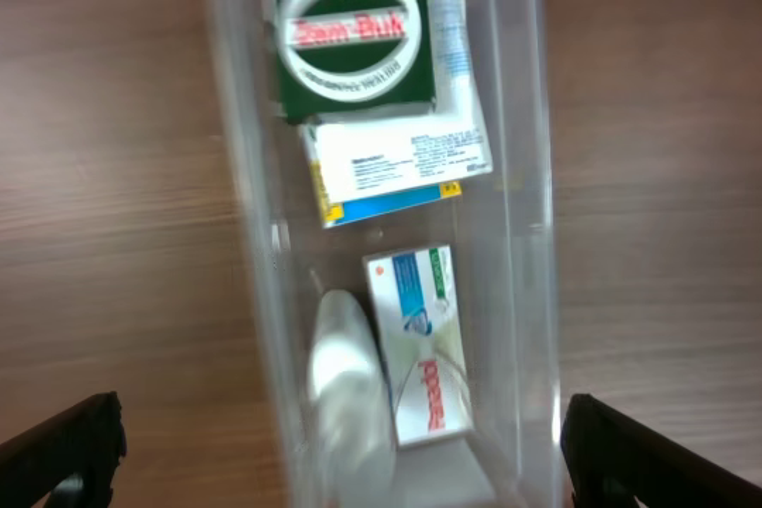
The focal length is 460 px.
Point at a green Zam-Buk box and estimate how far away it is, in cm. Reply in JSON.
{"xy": [354, 54], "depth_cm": 18.2}
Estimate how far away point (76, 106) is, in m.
0.272
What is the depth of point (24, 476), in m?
0.068
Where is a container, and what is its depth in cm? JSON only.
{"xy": [500, 227], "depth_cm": 30.2}
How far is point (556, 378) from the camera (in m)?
0.322
